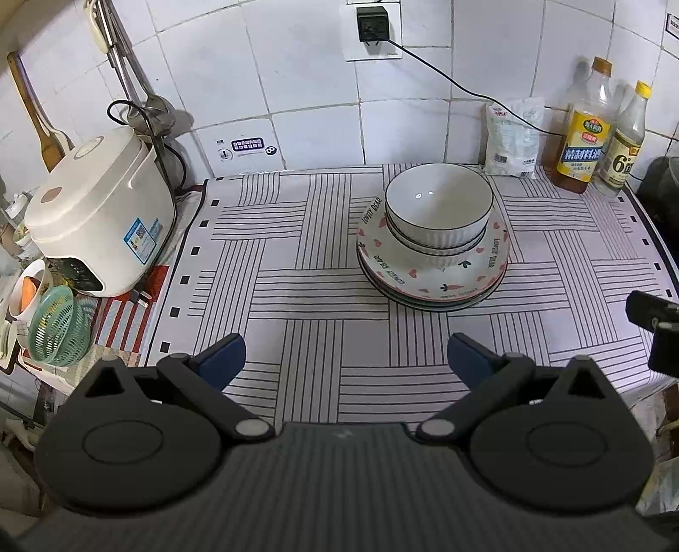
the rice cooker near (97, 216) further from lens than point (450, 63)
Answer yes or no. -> no
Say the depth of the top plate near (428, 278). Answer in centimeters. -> 39.4 centimeters
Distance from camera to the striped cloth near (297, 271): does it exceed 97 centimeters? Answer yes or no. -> no
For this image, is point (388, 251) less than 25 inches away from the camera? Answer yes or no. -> yes
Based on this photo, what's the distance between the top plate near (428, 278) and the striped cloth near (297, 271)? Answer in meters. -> 0.177 meters
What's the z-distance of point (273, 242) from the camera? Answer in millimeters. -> 471 millimeters
